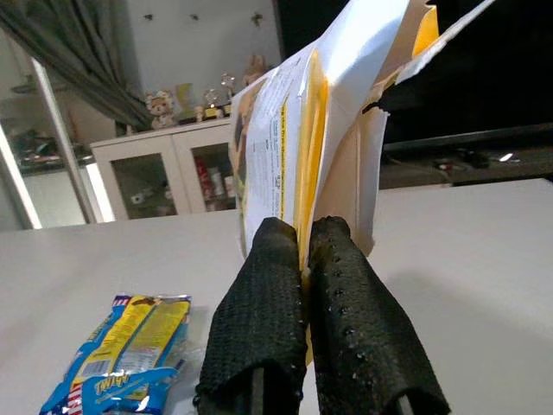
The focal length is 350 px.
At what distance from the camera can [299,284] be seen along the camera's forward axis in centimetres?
6.7

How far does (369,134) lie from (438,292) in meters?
0.32

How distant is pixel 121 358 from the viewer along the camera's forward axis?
317 millimetres

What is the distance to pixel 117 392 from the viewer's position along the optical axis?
29.1 cm

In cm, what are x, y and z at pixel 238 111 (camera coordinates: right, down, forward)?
(-2.6, -6.0, 22.6)

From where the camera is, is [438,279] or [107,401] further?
[438,279]

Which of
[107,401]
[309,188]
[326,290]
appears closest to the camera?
[326,290]

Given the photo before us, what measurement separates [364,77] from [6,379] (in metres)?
0.47

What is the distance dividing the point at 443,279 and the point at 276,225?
0.37 meters

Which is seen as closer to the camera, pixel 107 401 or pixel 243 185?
pixel 243 185

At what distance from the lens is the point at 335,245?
81mm

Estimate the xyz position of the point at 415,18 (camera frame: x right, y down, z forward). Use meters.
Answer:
(0.034, -0.046, 0.086)

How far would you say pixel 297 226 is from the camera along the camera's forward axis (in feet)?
0.31

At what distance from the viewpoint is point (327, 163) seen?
0.10 m

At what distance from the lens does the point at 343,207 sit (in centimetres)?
12.1

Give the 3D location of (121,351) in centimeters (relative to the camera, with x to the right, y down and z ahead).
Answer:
(-14.8, 13.9, 32.5)

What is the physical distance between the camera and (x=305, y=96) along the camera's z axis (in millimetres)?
102

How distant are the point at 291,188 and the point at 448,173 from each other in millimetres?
1170

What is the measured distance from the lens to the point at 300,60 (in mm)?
131

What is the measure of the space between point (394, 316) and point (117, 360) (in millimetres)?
326

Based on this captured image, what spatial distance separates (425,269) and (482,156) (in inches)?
36.07

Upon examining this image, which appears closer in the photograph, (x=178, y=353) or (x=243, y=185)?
(x=243, y=185)

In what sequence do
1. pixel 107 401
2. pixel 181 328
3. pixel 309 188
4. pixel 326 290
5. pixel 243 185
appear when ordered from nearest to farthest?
pixel 326 290, pixel 309 188, pixel 243 185, pixel 107 401, pixel 181 328
